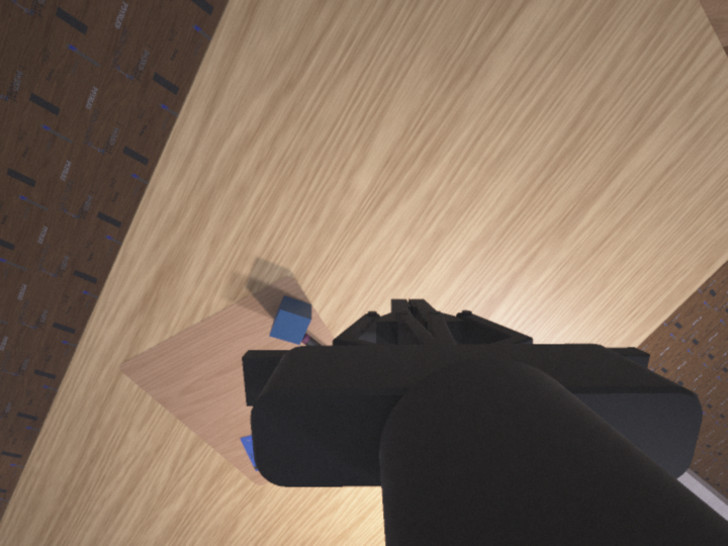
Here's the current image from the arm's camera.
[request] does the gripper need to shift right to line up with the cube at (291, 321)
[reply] No
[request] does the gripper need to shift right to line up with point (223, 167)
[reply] No
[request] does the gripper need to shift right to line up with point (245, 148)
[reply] No
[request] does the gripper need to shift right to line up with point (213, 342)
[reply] No
